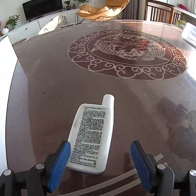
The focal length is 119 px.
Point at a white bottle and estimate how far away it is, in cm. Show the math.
Location: (91, 135)
Edges: (70, 128), (112, 136)
Apparent span = √((112 − 70)² + (136 − 128)²) = 43 px
Physical span ≈ 4.9 cm
Depth = focal length × physical span ÷ apparent span = 119 × 4.9 ÷ 43 = 13.6 cm
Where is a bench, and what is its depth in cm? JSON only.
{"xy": [140, 102], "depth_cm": 17.8}
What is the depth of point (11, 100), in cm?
19.5
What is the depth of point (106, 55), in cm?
26.0
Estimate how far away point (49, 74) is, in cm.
23.1
